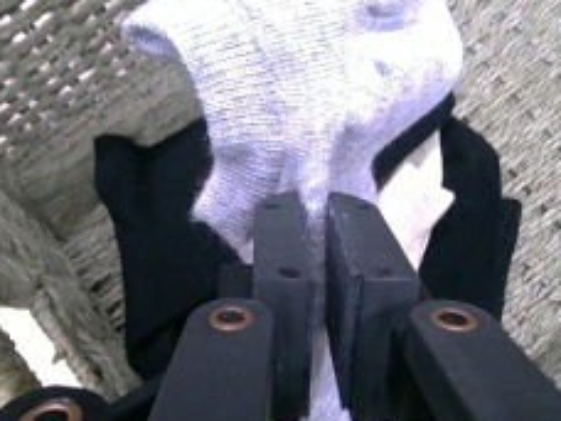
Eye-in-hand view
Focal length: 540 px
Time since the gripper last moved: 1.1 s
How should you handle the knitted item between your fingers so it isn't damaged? Grip it gently without stretching it
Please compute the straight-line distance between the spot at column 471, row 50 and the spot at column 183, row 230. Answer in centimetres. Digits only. 15.7
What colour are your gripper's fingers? Black or dark grey
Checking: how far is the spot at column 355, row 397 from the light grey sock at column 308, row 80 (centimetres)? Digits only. 6.8
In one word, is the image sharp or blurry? Blurry
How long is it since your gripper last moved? 1.1 s
